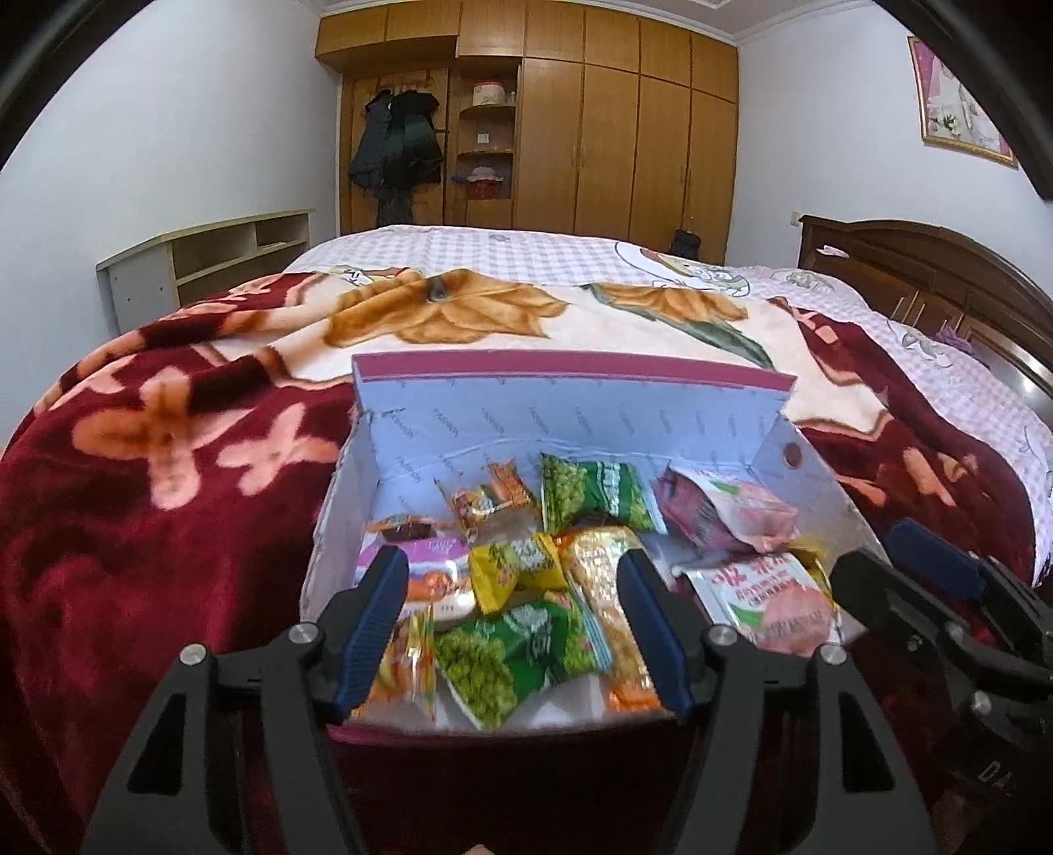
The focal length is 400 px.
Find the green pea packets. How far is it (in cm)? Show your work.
Pixel: (596, 490)
Edge pixels: (542, 494), (644, 492)
Size in pixels = sqrt((644 - 542)**2 + (494 - 492)**2) = 102 px
Real size ~ 5.7 cm
Depth = focal length * real size / size in pixels = 400 * 5.7 / 102 = 22.4 cm
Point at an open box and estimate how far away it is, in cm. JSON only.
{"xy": [461, 421], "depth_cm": 22.8}
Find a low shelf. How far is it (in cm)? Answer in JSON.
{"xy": [205, 264], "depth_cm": 104.9}
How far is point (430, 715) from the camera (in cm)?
11.9
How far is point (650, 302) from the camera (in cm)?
61.6
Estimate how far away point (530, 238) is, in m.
0.890
